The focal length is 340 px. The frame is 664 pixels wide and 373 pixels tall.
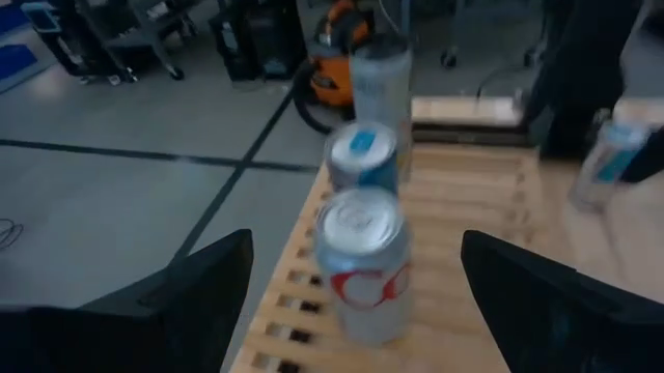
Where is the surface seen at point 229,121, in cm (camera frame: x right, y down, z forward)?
(-81.2, -52.9, 260.8)

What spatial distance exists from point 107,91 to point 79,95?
304 mm

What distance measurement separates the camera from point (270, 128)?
8.013 feet

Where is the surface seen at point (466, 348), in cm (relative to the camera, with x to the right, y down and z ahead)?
(10.2, 12.3, 25.8)

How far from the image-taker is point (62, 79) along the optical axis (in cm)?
382.1

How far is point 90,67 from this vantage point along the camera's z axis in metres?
3.54

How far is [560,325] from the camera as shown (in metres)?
0.07

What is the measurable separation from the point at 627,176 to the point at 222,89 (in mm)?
3070

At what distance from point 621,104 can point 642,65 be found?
2112 mm

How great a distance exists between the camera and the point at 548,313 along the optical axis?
7.1cm

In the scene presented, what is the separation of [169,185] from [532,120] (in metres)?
2.10

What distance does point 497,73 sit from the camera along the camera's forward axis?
2436 millimetres

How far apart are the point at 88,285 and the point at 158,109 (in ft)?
5.88

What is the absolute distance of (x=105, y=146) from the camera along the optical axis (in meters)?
2.65

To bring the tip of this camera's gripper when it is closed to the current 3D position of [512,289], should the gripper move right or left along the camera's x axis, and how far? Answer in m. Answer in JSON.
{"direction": "right", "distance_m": 0.034}

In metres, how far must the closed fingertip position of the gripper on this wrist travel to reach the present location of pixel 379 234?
0.09

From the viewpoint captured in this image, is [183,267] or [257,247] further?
[257,247]

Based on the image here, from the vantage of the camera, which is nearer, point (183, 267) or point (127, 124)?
point (183, 267)

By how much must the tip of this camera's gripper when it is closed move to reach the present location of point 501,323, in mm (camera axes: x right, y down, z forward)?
(34, 16, -22)

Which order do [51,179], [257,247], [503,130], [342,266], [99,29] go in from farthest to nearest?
1. [99,29]
2. [51,179]
3. [257,247]
4. [503,130]
5. [342,266]

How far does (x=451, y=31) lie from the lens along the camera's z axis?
3.06 m

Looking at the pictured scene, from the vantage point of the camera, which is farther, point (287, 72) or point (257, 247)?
point (287, 72)

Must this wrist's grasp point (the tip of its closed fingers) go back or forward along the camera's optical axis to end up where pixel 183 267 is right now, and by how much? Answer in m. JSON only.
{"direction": "back", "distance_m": 0.035}

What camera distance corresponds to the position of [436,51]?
2844 mm

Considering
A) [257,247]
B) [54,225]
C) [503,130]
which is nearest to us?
[503,130]

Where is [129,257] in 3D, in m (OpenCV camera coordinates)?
(-1.091, 0.361, 1.773)

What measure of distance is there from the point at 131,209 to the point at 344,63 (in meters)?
1.62
